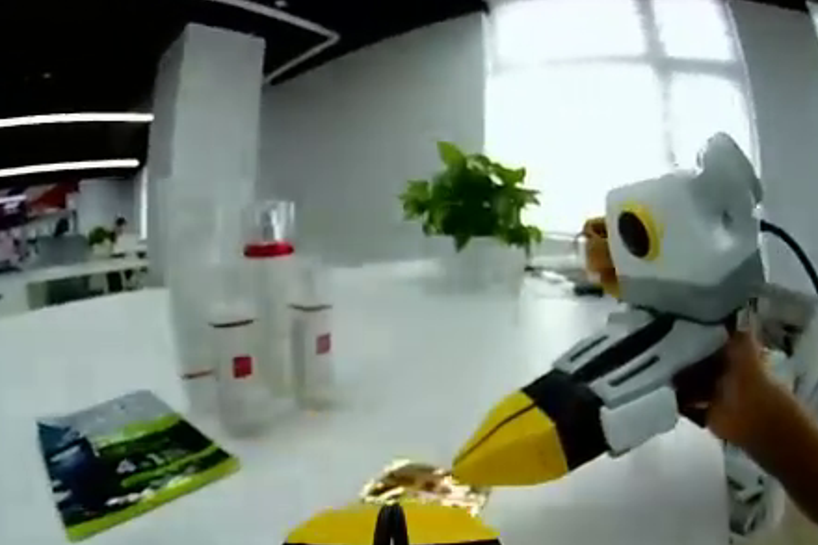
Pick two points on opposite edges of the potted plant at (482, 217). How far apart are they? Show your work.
Physical size ≈ 34.6 cm
Edges: (415, 181), (533, 245)
Size in pixels = √((533 − 415)² + (245 − 181)²) = 134 px
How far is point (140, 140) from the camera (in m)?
3.99
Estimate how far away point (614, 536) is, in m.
0.15
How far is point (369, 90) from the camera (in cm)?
274.8
